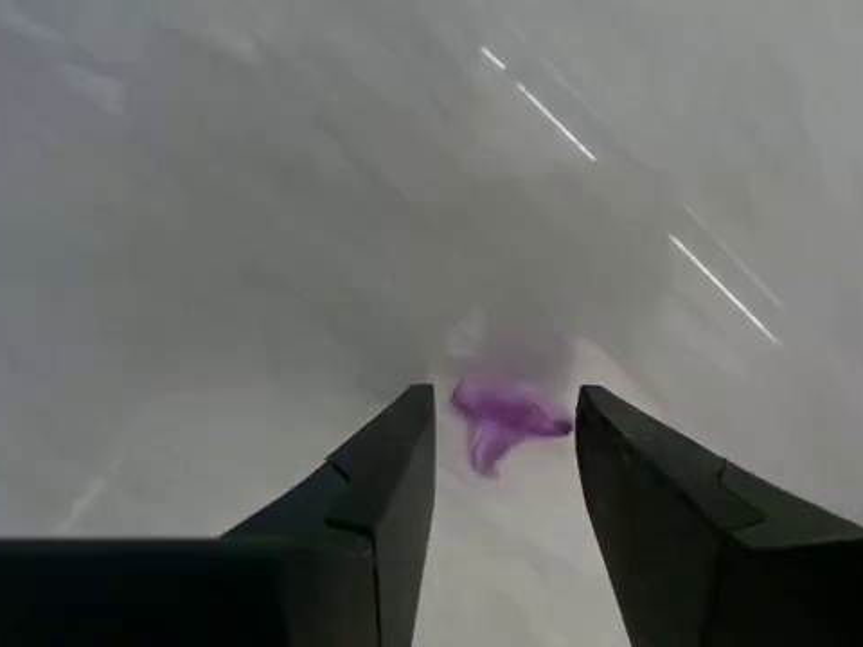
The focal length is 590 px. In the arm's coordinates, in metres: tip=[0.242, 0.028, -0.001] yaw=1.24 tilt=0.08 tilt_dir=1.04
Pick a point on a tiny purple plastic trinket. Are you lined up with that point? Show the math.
Tiny purple plastic trinket: pixel (509, 412)
Spot straight below the gripper: (515, 401)
Gap right in the picture ≈ -0.001 m
Gap up in the picture ≈ -0.003 m
Picture right, in the arm's axes = (cos(yaw), sin(yaw)) = (cos(1.24), sin(1.24)) = (0.325, 0.946)
Picture up, in the arm's axes = (-sin(yaw), cos(yaw)) = (-0.946, 0.325)
Move = gap right × picture right + gap up × picture up = -0.001 × (0.325, 0.946) + (-0.003) × (-0.946, 0.325) = (0.003, -0.002) m
New position = tip + move = (0.242, 0.028) + (0.003, -0.002) = (0.245, 0.026) m
Length of the move = √(0.003² + (-0.002)²) = 0.004 m
Lined up (within 0.02 m)? 0.004 < 0.02, so yes
